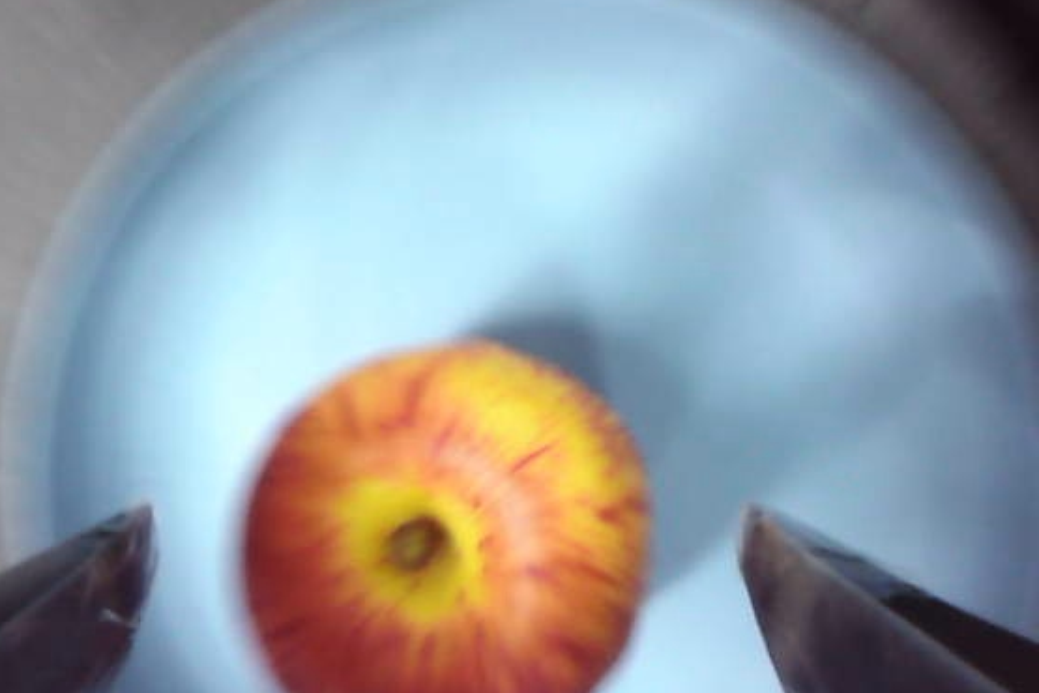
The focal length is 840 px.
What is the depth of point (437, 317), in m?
0.182
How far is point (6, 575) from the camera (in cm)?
10.4
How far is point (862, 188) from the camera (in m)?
0.167
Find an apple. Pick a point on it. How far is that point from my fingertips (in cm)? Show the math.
Where the fingertips would meet: pixel (454, 527), depth ~ 13.4 cm
Apple: pixel (446, 553), depth ~ 12.3 cm
Ahead = object depth - fingertip depth = 12.3 - 13.4 = -1.1 cm
Right of the fingertips ~ -0.1 cm
Down from the fingertips ~ 0.2 cm
Straight-line distance = sqrt(ahead**2 + right**2 + down**2) = sqrt((-1.1)**2 + (-0.1)**2 + 0.2**2) = 1.1 cm
